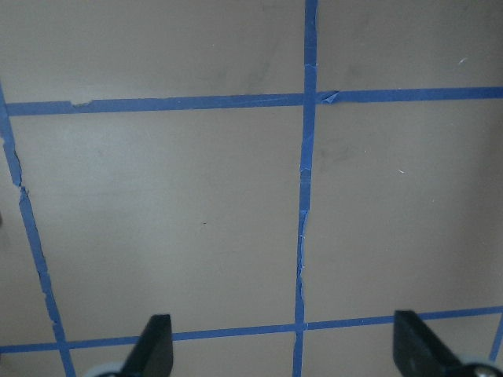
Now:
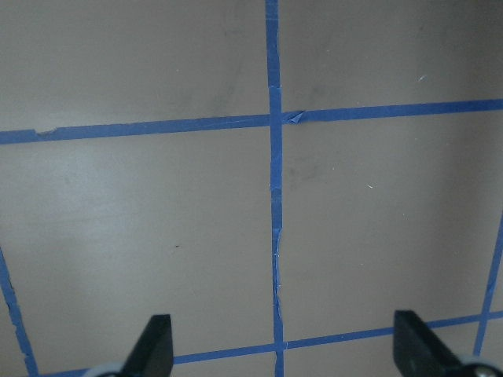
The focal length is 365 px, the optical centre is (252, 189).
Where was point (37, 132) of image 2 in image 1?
[73, 104]
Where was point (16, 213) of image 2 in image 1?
[49, 183]
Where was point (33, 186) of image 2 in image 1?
[67, 157]
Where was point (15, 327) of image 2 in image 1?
[45, 295]
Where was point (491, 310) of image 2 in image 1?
out of view
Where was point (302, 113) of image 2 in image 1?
[337, 93]
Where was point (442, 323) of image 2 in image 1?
[463, 313]
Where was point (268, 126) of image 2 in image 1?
[301, 106]
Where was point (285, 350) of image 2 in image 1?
[305, 331]
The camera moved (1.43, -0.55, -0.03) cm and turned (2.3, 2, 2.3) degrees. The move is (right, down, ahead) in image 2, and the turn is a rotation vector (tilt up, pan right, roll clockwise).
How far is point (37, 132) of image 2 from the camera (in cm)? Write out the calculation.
Same point in image 1: (73, 104)
Lens distortion: small
Without the rotation = (73, 104) rotated by (-2.3, -2, -2.3) degrees = (55, 125)
Disparity in x = 55 - 37 = 18 px
Pixels from centre = 55 - 252 = -197 px
Depth = (focal length × move right - pixels from centre × move ahead) / disparity = (365 × 1.43 - (-197) × (-0.03)) / 18 = (521.95 - 5.91) / 18 = 516.04 / 18 = 28.7 cm
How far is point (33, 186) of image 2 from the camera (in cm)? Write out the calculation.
Same point in image 1: (67, 157)
Lens distortion: small
Without the rotation = (67, 157) rotated by (-2.3, -2, -2.3) degrees = (50, 179)
Disparity in x = 50 - 33 = 17 px
Pixels from centre = 50 - 252 = -202 px
Depth = (focal length × move right - pixels from centre × move ahead) / disparity = (365 × 1.43 - (-202) × (-0.03)) / 17 = (521.95 - 6.06) / 17 = 515.89 / 17 = 30.3 cm
